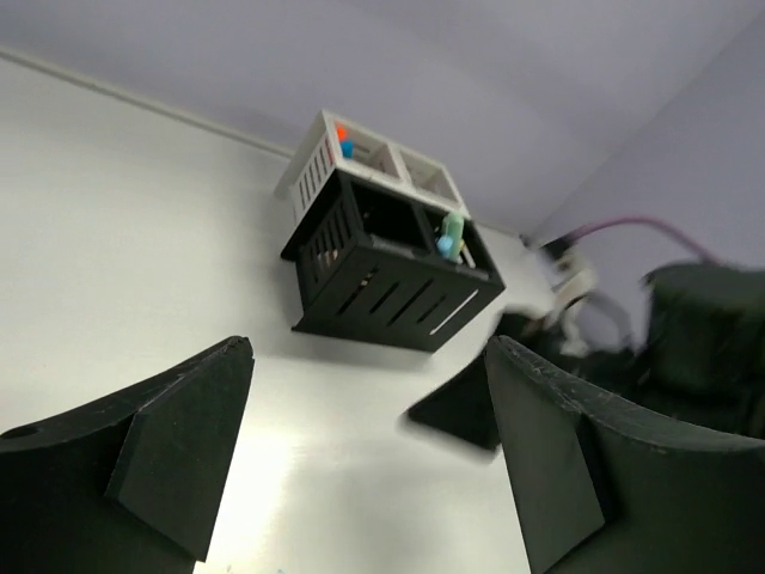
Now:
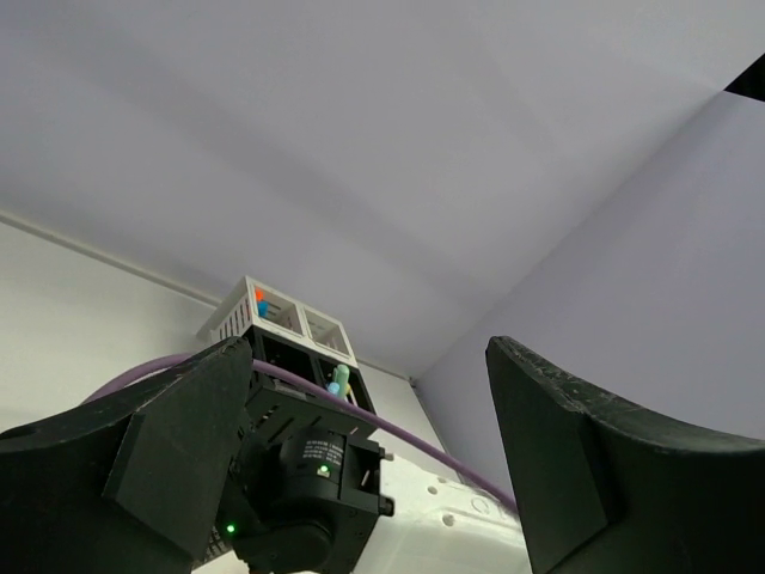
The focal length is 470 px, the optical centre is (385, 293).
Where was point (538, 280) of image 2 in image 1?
[697, 95]
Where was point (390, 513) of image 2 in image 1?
hidden
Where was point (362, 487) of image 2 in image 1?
hidden
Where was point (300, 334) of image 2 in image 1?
[397, 178]
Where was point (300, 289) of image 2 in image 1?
[389, 133]
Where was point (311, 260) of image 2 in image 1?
[400, 91]
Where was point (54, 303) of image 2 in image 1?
[102, 162]
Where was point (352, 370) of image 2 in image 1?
[464, 220]
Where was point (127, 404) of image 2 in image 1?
on the gripper
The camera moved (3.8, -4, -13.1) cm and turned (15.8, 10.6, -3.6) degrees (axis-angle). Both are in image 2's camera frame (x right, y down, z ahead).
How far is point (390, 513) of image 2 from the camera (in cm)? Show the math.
Same point in image 1: hidden, so can't triangulate
Estimated depth ≈ 27.6 cm
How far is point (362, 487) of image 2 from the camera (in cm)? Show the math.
Same point in image 1: hidden, so can't triangulate
Estimated depth ≈ 28.6 cm
